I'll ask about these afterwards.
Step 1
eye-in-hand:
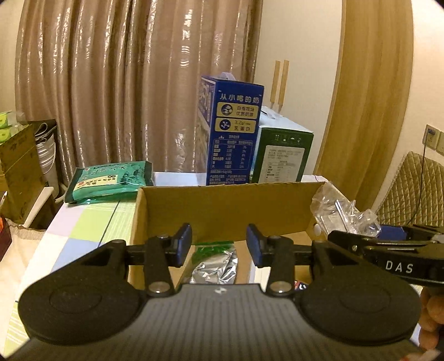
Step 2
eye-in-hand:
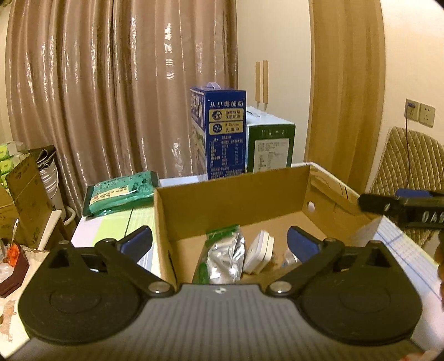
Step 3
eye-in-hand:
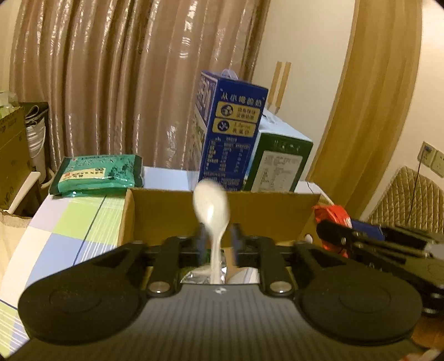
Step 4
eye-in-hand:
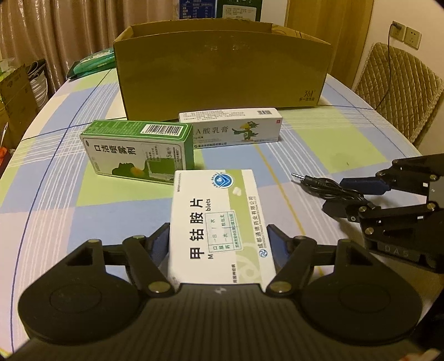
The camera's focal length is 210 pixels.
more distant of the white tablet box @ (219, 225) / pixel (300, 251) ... The white tablet box @ (219, 225)
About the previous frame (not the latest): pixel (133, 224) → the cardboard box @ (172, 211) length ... 6.0 cm
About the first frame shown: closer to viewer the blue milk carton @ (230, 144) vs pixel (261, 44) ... The blue milk carton @ (230, 144)
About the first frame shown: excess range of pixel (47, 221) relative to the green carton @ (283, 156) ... 48.5 cm
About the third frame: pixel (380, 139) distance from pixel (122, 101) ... 135.6 cm
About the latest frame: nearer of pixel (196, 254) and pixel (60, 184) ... Pixel (196, 254)
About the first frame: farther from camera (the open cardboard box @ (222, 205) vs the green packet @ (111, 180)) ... The green packet
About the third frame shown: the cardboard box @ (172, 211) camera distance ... 28.4 cm
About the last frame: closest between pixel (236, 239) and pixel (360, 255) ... Pixel (360, 255)
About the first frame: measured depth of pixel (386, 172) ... 76.2 cm
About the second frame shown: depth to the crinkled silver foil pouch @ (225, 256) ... 32.1 cm
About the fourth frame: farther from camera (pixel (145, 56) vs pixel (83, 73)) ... Pixel (83, 73)
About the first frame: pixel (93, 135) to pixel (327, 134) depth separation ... 60.5 cm
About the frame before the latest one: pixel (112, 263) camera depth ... 7.4 cm
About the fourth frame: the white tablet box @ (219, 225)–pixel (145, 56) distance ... 20.5 cm
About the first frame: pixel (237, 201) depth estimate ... 32.6 cm
